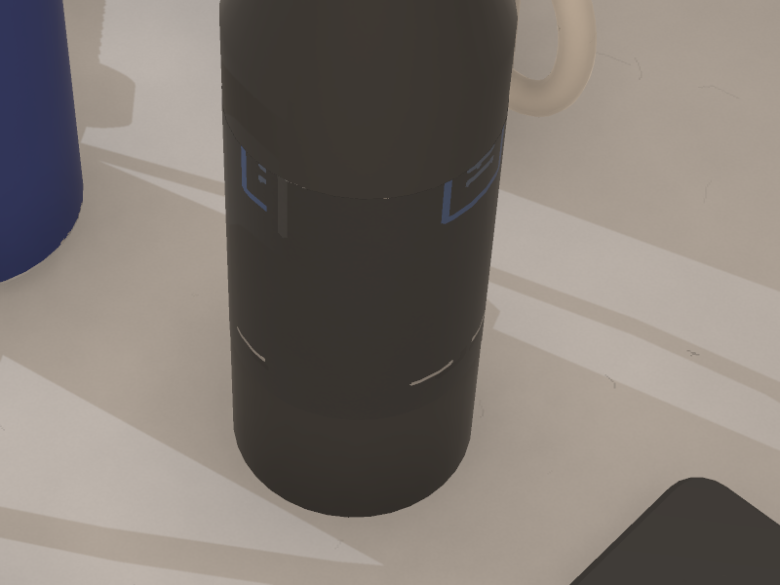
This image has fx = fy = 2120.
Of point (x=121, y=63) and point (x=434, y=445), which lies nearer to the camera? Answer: point (x=434, y=445)
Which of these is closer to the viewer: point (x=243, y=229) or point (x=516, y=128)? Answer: point (x=243, y=229)
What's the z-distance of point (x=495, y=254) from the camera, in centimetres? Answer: 56.8
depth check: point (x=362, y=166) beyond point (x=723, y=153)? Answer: no
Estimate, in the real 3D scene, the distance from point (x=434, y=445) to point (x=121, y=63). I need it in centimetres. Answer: 17.2
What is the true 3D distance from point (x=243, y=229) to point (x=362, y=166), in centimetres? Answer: 4.5
